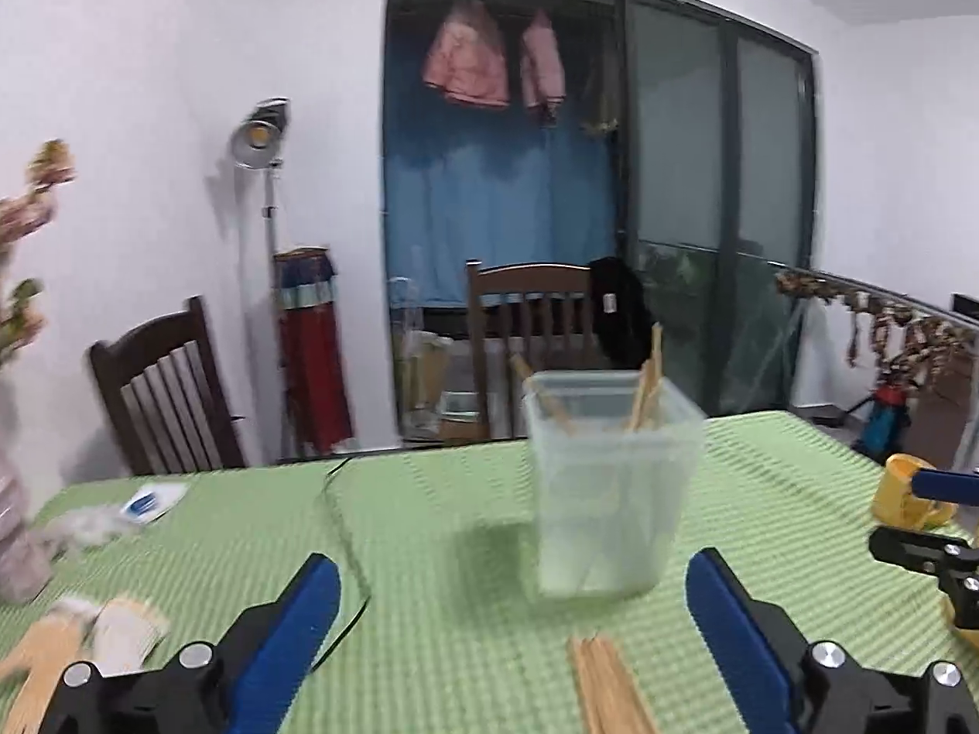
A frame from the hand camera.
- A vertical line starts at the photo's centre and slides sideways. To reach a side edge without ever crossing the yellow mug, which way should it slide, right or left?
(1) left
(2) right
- 1
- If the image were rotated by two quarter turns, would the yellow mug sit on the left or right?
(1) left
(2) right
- 1
